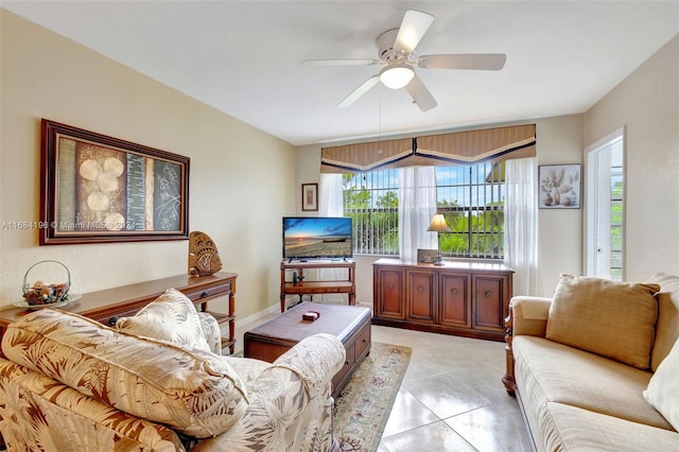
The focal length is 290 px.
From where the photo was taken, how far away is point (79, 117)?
201 cm

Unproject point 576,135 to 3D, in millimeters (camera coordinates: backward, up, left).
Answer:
(-3240, 1018, -2662)

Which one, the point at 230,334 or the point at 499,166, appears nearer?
the point at 230,334

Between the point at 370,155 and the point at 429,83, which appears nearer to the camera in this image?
the point at 429,83

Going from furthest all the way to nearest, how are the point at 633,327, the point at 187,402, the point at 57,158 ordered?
1. the point at 57,158
2. the point at 633,327
3. the point at 187,402

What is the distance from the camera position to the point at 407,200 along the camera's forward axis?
4004 mm

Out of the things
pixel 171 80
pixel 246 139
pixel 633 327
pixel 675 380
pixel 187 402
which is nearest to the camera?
pixel 187 402

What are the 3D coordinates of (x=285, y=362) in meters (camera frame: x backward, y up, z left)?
(-1.17, -0.55, 0.22)

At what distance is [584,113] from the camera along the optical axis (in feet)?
10.5

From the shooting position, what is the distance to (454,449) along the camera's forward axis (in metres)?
1.62

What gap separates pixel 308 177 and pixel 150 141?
240 cm

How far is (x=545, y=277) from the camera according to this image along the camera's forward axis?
11.0 ft

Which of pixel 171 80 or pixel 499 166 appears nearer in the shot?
pixel 171 80

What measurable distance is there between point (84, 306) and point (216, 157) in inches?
74.8

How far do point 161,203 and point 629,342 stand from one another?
134 inches

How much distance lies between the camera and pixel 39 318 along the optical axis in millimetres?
948

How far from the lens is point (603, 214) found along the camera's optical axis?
122 inches

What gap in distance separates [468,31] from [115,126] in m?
2.63

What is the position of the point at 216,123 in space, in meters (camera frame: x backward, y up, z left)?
(-3.15, 1.12, 1.34)

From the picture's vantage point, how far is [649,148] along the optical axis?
2.16 meters

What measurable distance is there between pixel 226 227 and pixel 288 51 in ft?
6.62

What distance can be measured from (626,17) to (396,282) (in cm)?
284

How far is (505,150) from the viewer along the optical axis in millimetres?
3441
